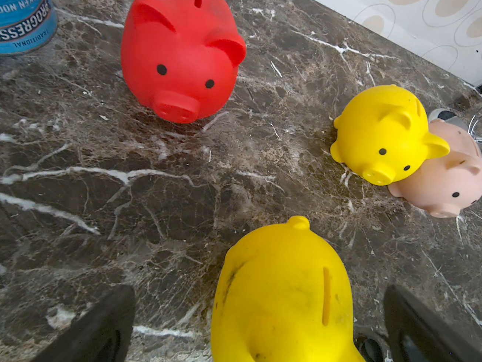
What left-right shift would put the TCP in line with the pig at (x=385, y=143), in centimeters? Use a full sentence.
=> Measured sideways from the fingers, the position of the pig at (x=385, y=143) is 14.0 cm right.
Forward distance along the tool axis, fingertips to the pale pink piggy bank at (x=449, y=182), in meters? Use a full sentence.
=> The fingertips would come level with the pale pink piggy bank at (x=449, y=182) after a forward move of 0.192 m.
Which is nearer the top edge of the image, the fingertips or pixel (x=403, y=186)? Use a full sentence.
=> Pixel (x=403, y=186) is closer to the top edge than the fingertips.
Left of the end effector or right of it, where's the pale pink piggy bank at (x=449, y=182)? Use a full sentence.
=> The pale pink piggy bank at (x=449, y=182) lies to the gripper's right.
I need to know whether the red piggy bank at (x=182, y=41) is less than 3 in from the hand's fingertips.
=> no
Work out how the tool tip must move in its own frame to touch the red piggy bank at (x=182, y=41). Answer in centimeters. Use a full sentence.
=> In the tool frame, the offset from the fingertips to the red piggy bank at (x=182, y=41) is 5.4 cm left, 7.7 cm up and 13.5 cm forward.
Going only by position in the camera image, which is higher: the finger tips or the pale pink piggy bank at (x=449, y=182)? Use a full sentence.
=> The pale pink piggy bank at (x=449, y=182) is higher in the camera image.
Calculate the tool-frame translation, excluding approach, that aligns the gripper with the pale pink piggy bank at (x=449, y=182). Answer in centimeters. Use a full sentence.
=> In the gripper's own frame, pointing the fingers straight at the pale pink piggy bank at (x=449, y=182) calls for a shift of 23.1 cm right and 7.2 cm down.
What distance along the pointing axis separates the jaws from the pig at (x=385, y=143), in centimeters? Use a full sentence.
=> The approach-axis offset between the TCP and the pig at (x=385, y=143) is 18.8 cm.
